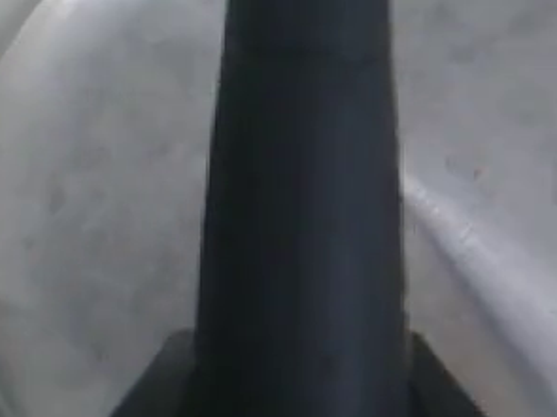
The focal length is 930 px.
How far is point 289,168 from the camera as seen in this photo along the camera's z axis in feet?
0.29

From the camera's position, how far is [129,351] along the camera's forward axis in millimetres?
277

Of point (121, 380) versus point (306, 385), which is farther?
point (121, 380)

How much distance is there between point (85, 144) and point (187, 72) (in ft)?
0.14

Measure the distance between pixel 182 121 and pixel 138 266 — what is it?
2.12 inches

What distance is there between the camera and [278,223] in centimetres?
8.6

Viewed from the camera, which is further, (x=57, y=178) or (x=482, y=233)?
(x=57, y=178)

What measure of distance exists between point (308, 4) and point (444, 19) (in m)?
0.22

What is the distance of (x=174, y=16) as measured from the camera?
0.34 meters

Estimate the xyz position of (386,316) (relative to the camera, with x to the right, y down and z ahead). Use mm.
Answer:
(10, 10, 87)

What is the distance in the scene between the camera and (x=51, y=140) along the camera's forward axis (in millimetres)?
318

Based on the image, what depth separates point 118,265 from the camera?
0.29 metres

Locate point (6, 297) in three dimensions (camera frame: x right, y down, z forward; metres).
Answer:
(-0.083, 0.027, 0.289)

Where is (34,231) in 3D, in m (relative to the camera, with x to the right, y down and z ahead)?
(-0.078, 0.007, 0.301)

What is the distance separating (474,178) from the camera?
0.28 metres

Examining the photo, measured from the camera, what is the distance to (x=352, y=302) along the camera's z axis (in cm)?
8.4

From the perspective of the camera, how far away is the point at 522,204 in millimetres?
270

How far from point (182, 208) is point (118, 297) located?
34 millimetres

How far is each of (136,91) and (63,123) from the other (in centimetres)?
2.7

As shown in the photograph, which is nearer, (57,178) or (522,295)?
(522,295)

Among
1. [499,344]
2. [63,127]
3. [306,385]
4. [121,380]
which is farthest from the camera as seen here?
[63,127]

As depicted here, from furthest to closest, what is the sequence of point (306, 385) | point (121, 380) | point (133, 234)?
point (133, 234) > point (121, 380) > point (306, 385)

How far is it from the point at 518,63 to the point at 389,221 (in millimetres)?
217
